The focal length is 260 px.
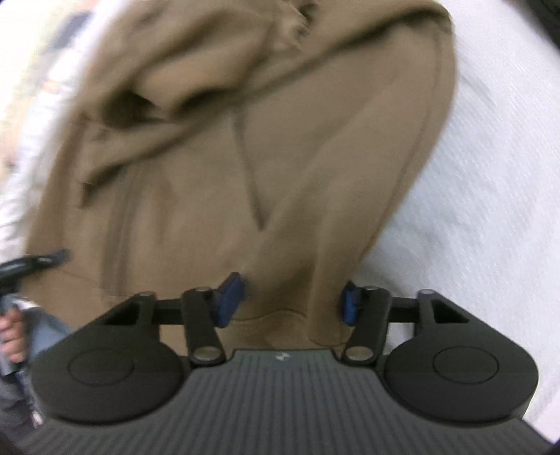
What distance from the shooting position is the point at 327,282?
0.431ft

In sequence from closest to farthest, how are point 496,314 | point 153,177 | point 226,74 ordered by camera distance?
1. point 496,314
2. point 226,74
3. point 153,177

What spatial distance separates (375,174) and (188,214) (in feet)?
0.503

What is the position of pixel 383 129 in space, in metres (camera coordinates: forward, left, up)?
(0.139, -0.059, 0.056)

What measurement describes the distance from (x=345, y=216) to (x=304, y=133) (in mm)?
90

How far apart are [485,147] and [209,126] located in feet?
0.766

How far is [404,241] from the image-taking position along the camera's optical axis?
16.6 centimetres

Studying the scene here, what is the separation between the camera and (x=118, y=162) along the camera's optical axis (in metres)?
0.242

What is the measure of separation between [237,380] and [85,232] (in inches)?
12.44

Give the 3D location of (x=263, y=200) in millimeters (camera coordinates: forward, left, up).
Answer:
(193, 15, 18)

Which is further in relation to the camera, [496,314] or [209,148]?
[209,148]

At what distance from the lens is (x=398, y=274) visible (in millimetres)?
164

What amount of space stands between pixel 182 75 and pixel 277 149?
0.103 meters

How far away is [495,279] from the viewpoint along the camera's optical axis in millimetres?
137

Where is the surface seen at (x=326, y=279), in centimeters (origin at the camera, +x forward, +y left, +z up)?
(13.2, -2.2, -2.8)

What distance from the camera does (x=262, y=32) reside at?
0.186 meters

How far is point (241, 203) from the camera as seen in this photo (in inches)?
7.70

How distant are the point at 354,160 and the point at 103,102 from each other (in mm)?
217

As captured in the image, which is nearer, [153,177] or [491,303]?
[491,303]

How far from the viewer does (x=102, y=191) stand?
0.258 meters

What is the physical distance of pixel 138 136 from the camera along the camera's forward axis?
0.744ft

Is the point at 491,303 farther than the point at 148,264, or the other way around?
the point at 148,264

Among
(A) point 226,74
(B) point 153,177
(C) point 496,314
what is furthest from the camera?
(B) point 153,177
